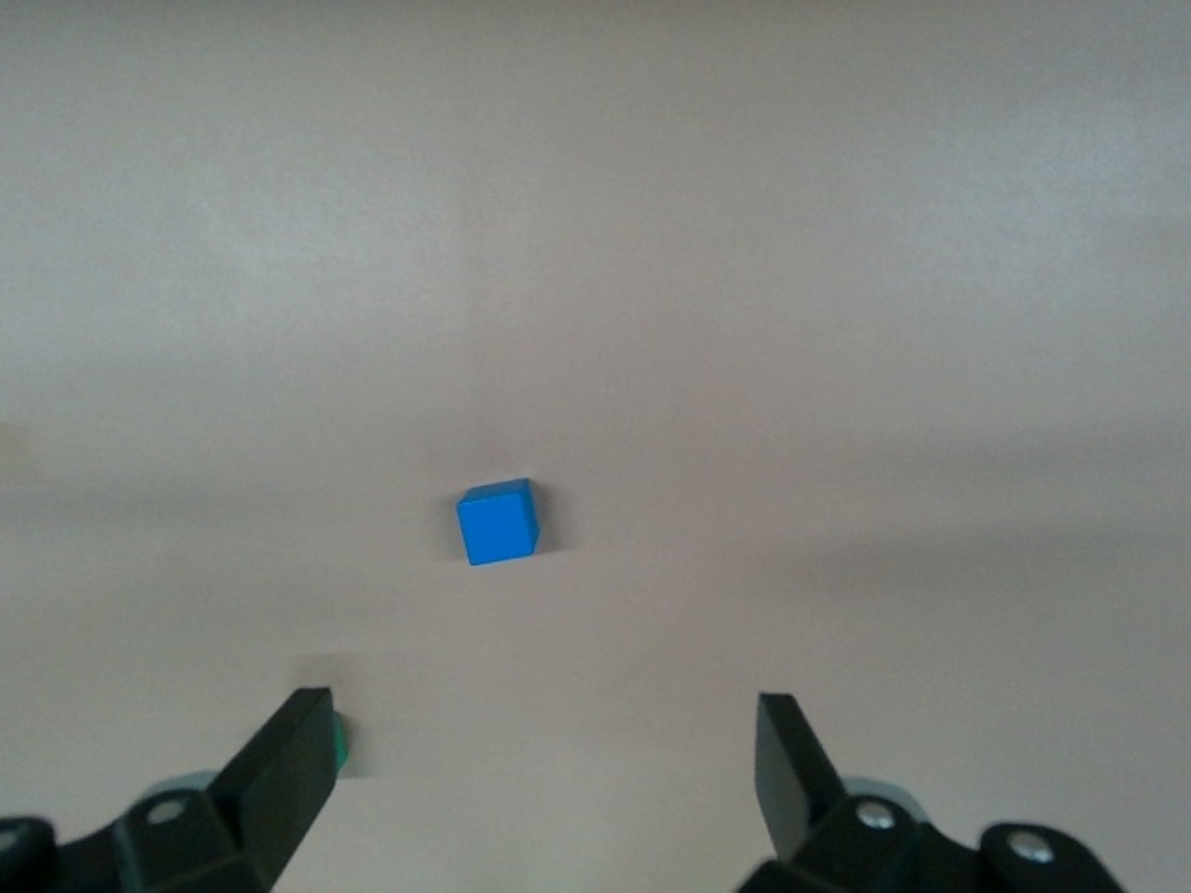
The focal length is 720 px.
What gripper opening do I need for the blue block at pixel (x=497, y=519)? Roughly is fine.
5 cm
